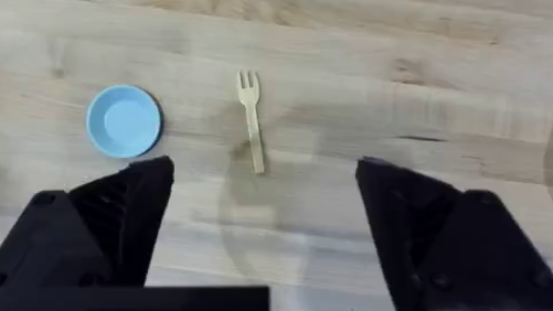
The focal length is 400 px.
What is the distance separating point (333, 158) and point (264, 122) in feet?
0.281

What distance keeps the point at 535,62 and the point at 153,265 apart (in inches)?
18.76

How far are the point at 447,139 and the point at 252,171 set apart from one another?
0.714 feet

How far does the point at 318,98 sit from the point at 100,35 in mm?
247

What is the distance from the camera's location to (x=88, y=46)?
42.9cm

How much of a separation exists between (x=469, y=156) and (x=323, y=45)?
0.201 metres

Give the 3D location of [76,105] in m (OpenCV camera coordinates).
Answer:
(-0.218, -0.055, 0.433)

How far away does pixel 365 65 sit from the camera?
17.43 inches

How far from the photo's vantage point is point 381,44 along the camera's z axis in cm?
44.2

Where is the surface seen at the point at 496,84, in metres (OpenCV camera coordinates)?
(0.241, -0.079, 0.449)

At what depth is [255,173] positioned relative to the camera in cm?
44.5

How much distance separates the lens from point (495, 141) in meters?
0.453

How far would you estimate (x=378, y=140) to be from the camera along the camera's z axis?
44.8cm

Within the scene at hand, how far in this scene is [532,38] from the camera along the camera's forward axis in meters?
0.448

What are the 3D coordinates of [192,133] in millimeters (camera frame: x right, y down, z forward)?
(-92, -24, 439)

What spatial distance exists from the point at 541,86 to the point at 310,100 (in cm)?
25.5

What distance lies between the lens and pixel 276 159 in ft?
1.460

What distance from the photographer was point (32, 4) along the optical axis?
0.424 m
